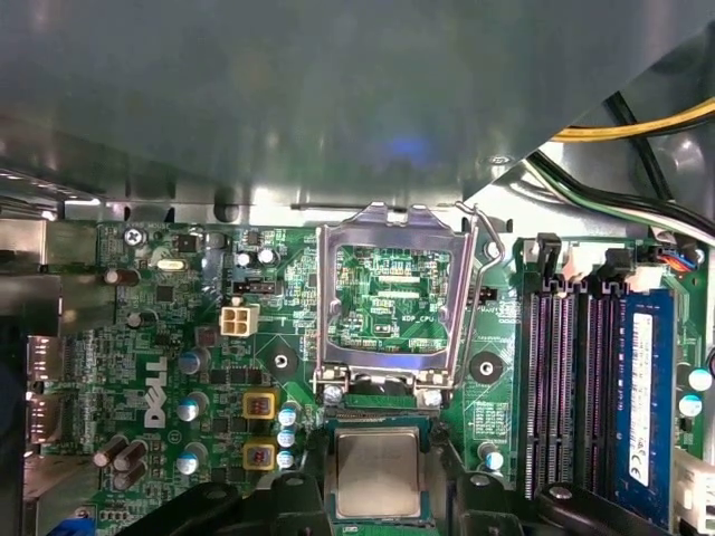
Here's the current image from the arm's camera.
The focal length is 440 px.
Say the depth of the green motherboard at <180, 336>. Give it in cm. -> 16.3 cm or so.
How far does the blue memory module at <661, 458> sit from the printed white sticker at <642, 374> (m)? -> Roughly 0.025 m.
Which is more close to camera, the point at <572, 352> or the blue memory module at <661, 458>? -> That would be the blue memory module at <661, 458>.
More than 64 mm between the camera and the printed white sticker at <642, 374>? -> Yes.
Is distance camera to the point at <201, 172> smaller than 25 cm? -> Yes.
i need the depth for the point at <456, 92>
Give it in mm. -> Around 62 mm.
